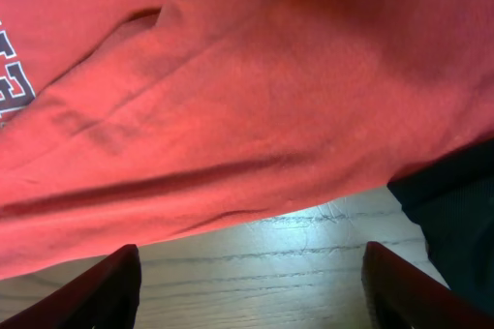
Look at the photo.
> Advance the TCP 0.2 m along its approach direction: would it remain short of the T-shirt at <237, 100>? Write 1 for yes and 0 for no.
0
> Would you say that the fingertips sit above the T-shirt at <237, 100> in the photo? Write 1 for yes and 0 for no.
0
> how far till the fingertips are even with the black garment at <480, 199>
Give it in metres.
0.061 m
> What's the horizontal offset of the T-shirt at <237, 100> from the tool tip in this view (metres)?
left by 0.007 m
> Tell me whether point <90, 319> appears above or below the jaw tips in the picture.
below
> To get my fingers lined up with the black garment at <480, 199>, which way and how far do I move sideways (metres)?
right by 0.115 m
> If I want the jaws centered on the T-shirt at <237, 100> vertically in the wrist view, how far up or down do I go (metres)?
up by 0.024 m
